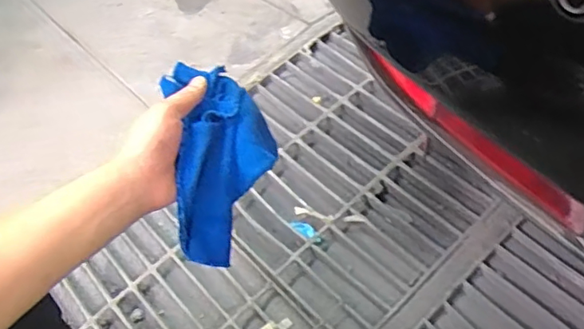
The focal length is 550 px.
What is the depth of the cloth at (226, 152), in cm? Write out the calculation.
Opposite edges: (204, 70), (228, 267)
Real size ≈ 18.7 cm
Apparent size = √((228 − 204)² + (267 − 70)²) = 198 px
Distance from the camera = focal length × real size / apparent size = 550 × 18.7 / 198 = 51.9 cm
